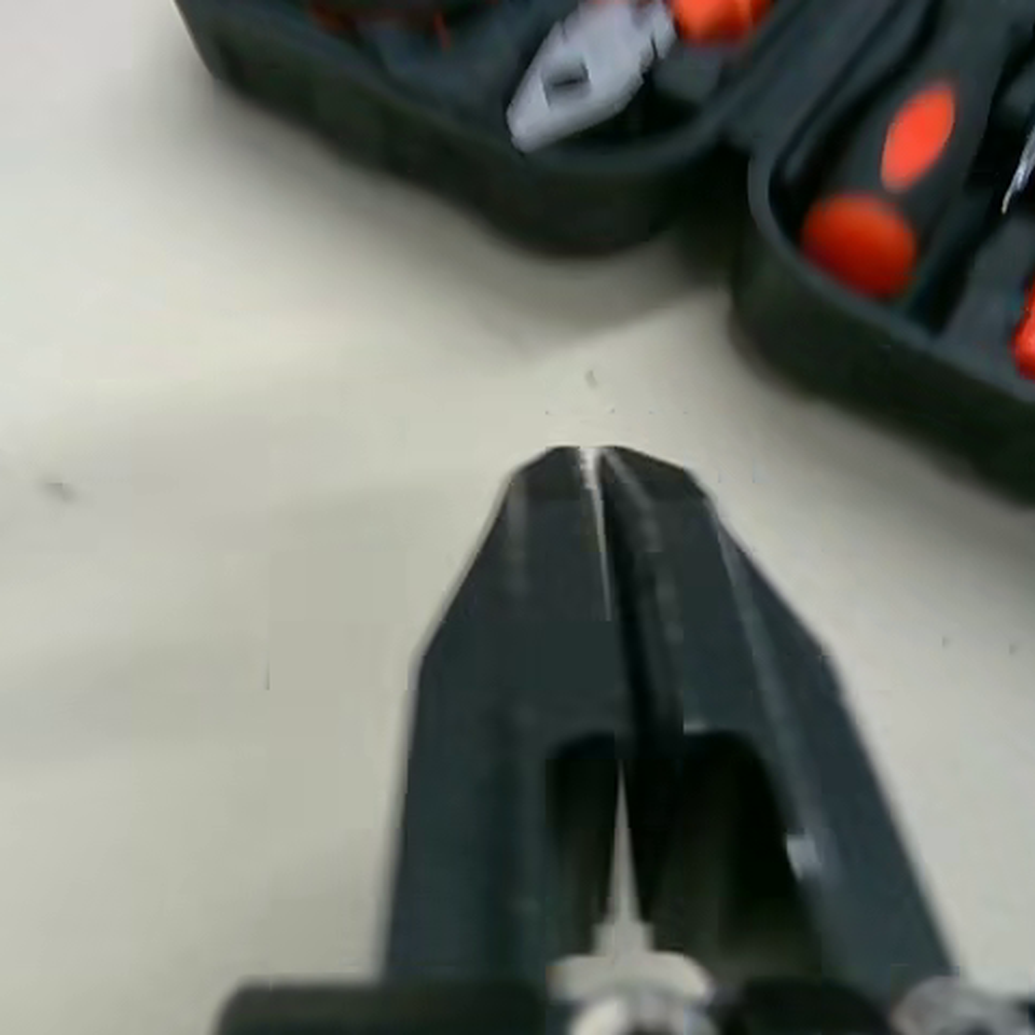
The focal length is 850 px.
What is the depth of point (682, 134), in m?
0.172
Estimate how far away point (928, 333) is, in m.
0.144
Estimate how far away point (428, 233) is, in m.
0.179
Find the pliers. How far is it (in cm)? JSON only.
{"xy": [619, 669], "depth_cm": 6.1}
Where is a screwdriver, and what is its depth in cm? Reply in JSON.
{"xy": [902, 171], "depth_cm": 15.9}
